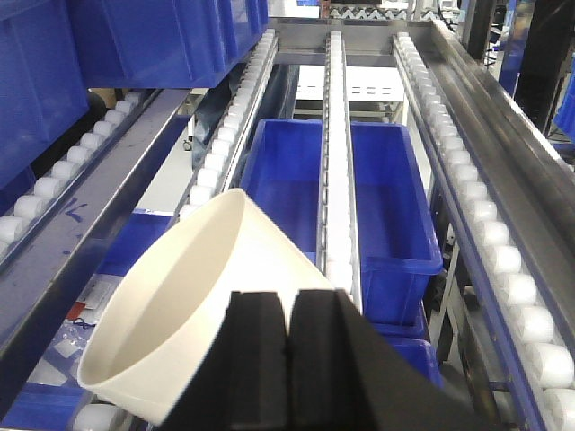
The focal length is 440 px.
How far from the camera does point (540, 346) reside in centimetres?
31.8

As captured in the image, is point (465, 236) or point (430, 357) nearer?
point (465, 236)

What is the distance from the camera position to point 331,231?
16.84 inches

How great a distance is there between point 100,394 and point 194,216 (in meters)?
0.130

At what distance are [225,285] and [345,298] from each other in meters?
0.131

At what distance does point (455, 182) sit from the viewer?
52.0cm

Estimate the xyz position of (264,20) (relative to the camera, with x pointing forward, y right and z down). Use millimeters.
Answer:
(866, -41, -349)

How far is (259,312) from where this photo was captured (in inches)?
3.94

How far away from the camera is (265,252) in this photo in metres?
0.249

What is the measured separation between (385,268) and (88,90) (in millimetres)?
520

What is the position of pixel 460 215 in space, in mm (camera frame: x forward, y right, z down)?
(485, 190, 16)

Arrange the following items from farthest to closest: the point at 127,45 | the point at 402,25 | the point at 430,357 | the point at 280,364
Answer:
1. the point at 402,25
2. the point at 430,357
3. the point at 127,45
4. the point at 280,364

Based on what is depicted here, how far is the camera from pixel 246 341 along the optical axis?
90 mm

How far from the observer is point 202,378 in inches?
3.25

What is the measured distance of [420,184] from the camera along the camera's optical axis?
34.91 inches

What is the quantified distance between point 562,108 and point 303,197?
0.616 m

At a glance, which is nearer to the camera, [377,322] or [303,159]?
[377,322]

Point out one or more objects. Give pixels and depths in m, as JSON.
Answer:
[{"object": "shelf level", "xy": [338, 136], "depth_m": 0.593}]
